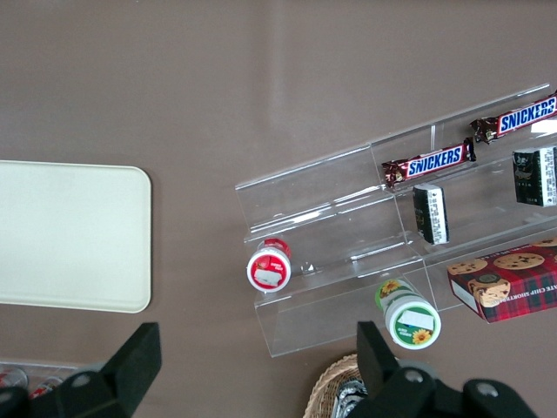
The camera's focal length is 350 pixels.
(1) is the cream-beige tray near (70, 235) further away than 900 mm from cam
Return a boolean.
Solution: false
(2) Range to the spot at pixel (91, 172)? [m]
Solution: 0.598 m
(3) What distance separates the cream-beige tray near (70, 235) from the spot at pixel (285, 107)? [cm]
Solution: 44.0 cm
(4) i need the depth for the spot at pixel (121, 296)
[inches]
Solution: 24.4 in
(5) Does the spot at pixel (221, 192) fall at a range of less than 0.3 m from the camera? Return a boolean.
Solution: false
